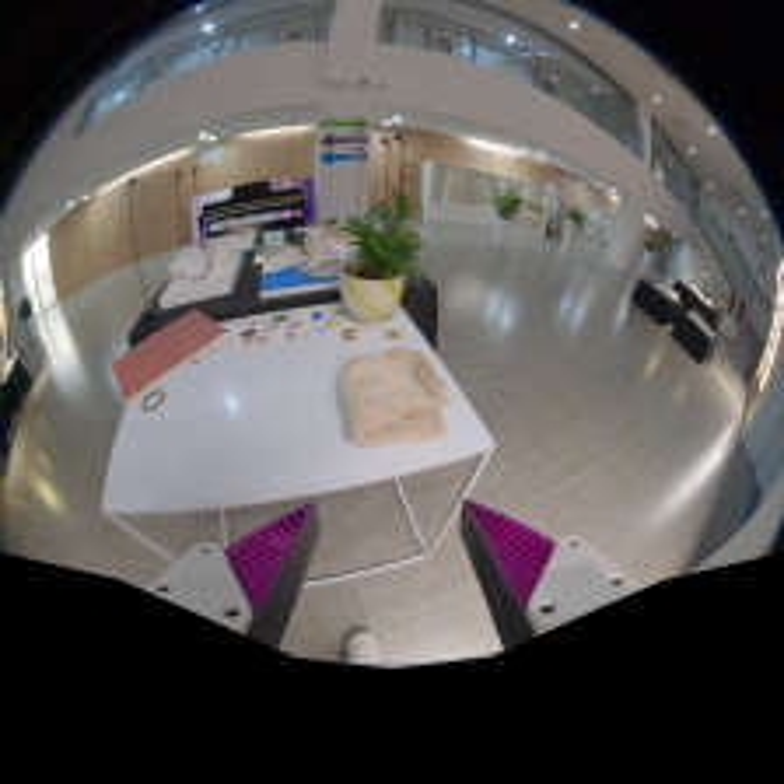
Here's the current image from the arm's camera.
the beige towel_width (cm): 19.2
farther from camera (the potted plant at (386, 250) vs the beige towel): potted plant
